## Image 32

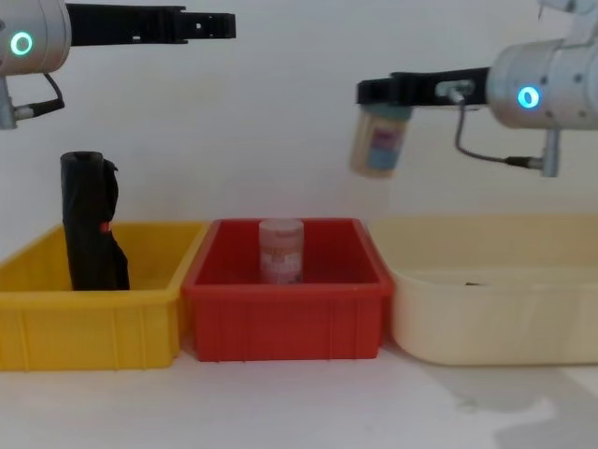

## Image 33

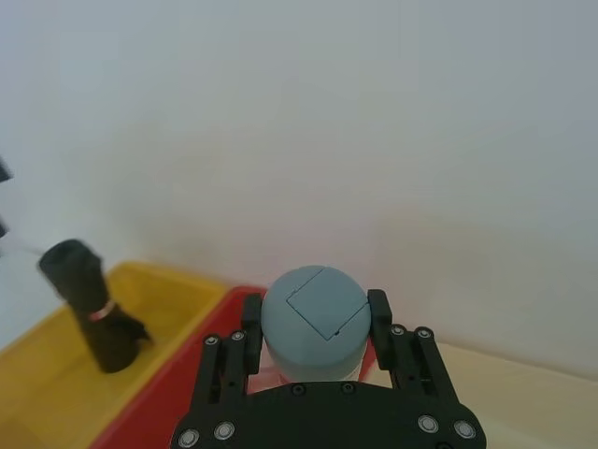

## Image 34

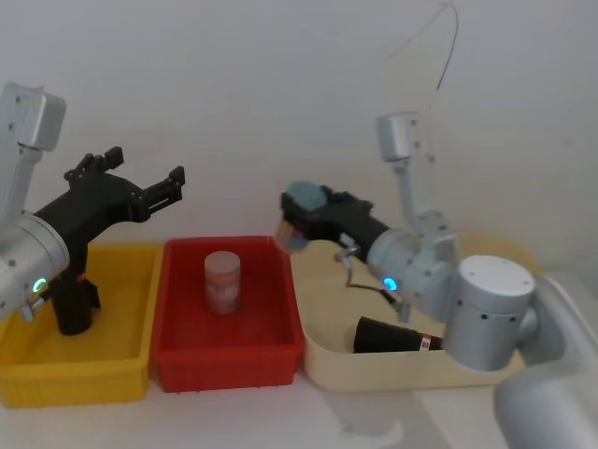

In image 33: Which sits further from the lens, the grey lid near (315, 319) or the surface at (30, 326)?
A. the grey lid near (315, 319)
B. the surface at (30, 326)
B.
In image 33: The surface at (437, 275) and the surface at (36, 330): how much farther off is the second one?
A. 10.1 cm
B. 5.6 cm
A.
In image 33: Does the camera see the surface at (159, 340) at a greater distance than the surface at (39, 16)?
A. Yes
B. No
A.
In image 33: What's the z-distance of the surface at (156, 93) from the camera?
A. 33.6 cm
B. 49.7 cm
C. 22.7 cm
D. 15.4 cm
A.
